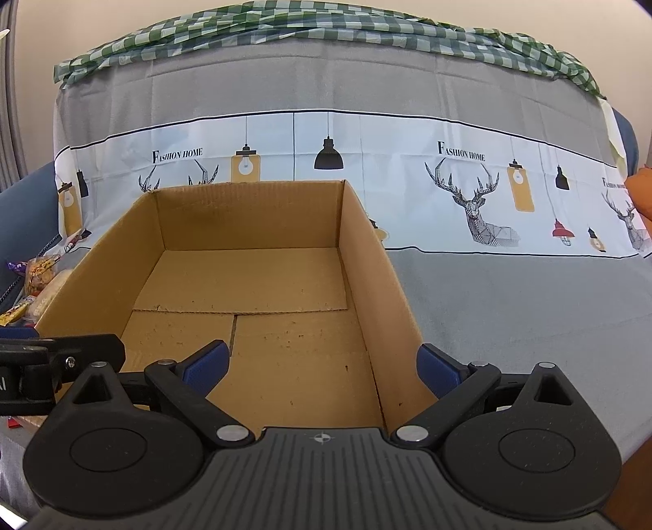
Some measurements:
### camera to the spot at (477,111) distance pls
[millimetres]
568 millimetres.

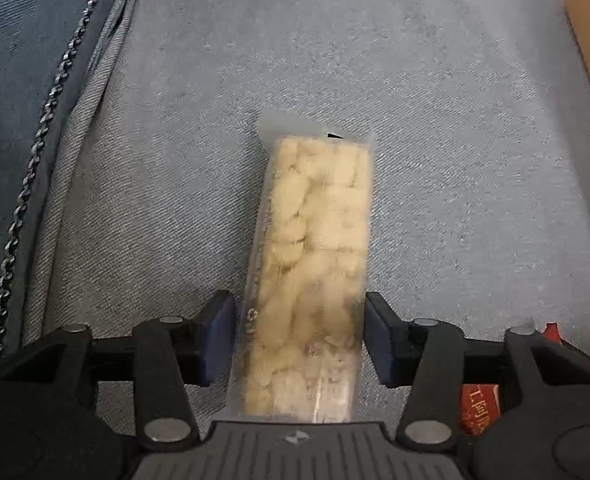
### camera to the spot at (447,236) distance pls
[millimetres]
195 millimetres.

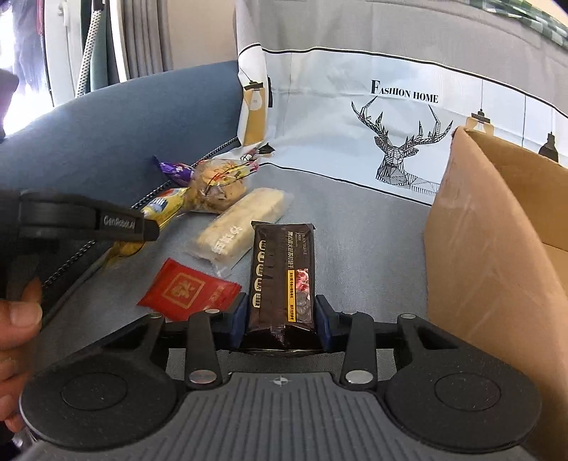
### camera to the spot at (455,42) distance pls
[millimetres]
306 millimetres.

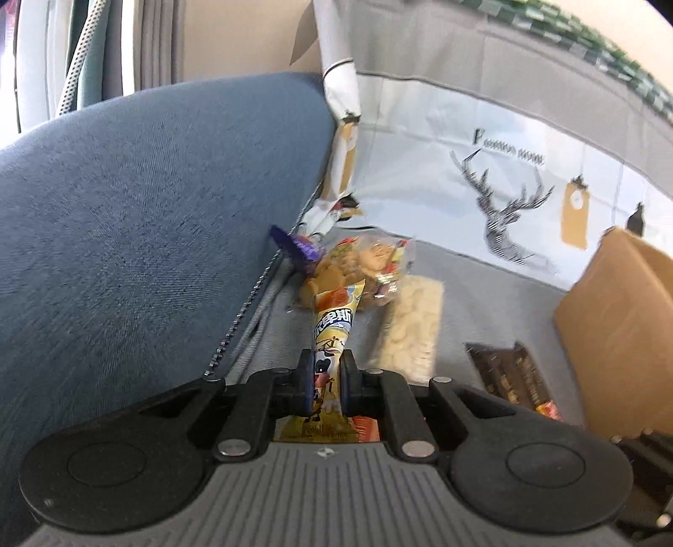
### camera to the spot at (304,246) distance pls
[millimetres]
218 millimetres.

